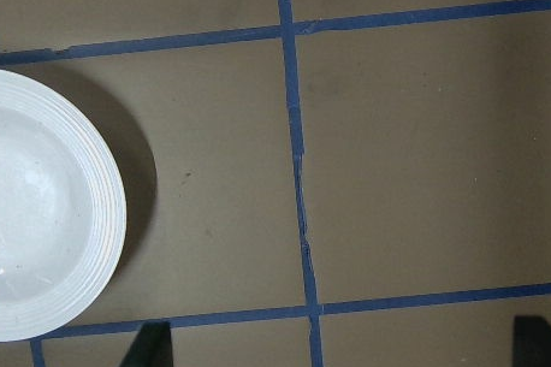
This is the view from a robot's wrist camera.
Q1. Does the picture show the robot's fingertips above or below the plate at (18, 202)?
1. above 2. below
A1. 2. below

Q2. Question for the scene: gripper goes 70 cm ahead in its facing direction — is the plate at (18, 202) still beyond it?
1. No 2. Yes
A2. 1. No

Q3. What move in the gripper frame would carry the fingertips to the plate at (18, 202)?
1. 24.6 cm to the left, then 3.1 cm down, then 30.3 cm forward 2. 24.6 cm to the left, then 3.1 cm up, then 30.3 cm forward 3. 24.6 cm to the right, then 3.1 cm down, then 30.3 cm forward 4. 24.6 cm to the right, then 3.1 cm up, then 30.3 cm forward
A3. 1. 24.6 cm to the left, then 3.1 cm down, then 30.3 cm forward

